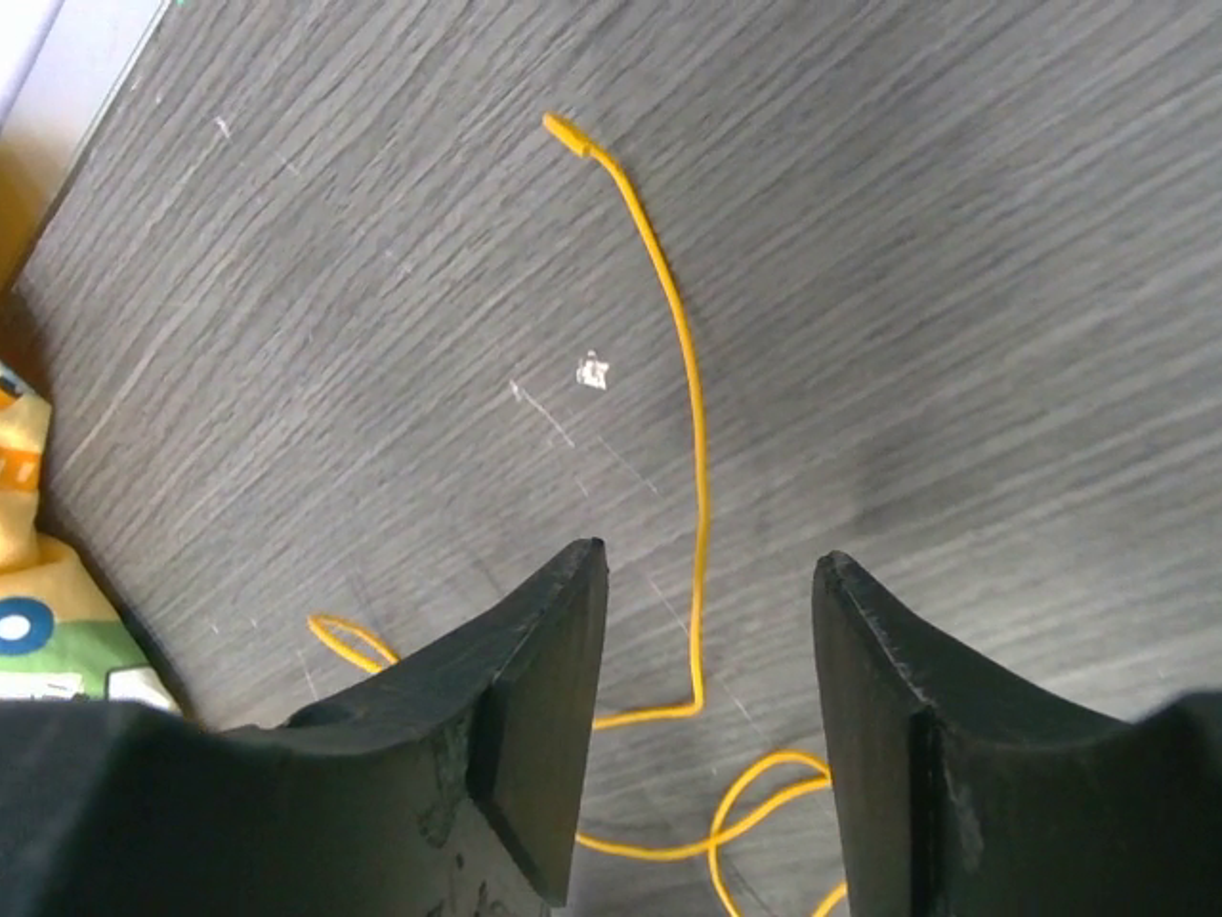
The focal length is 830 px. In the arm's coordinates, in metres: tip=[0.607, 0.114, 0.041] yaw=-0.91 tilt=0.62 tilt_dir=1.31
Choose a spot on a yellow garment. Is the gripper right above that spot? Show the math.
Yellow garment: at (27, 639)
Going straight down, the gripper lands at: (747, 523)
Gap right in the picture ~ -0.220 m
Gap up in the picture ~ -0.067 m
Picture right, in the arm's axes = (cos(yaw), sin(yaw)) = (cos(-0.91), sin(-0.91)) = (0.614, -0.790)
Picture up, in the arm's axes = (-sin(yaw), cos(yaw)) = (0.790, 0.614)
Move = gap right * picture right + gap up * picture up = -0.220 * (0.614, -0.790) + (-0.067) * (0.790, 0.614) = (-0.188, 0.133) m
New position = tip + move = (0.607, 0.114) + (-0.188, 0.133) = (0.419, 0.247) m
Distance to move = sqrt((-0.188)**2 + 0.133**2) = 0.230 m
Lined up (within 0.02 m)? 0.230 >= 0.02, so no
